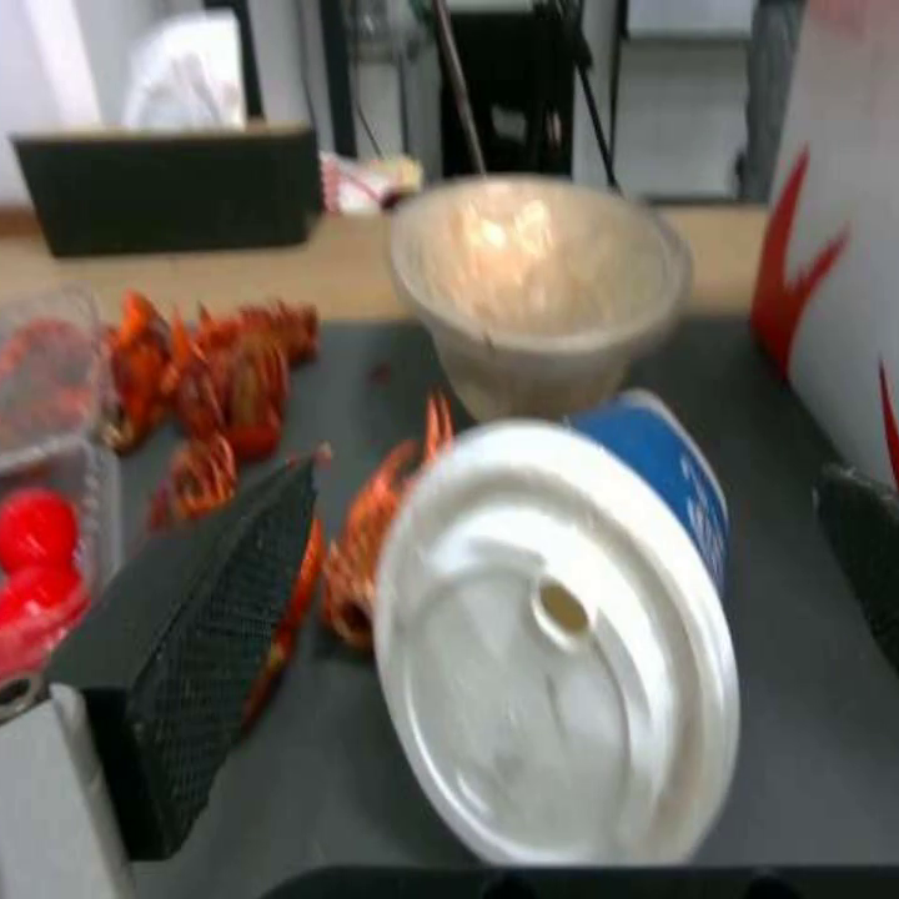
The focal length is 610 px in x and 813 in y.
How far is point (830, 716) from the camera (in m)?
0.197
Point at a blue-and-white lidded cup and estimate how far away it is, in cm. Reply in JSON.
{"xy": [561, 631], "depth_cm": 12.5}
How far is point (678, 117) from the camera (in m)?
2.606
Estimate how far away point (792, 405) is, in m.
0.344
